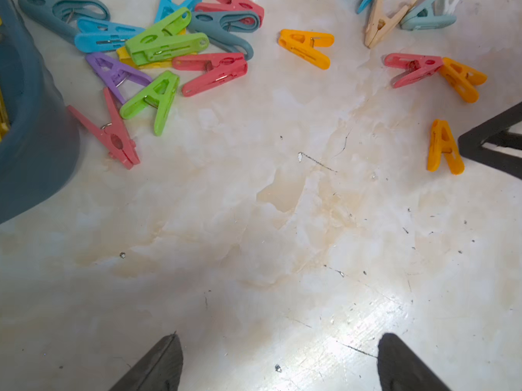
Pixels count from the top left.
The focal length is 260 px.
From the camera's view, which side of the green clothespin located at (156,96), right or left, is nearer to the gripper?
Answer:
right
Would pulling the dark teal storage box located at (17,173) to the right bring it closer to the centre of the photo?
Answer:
yes
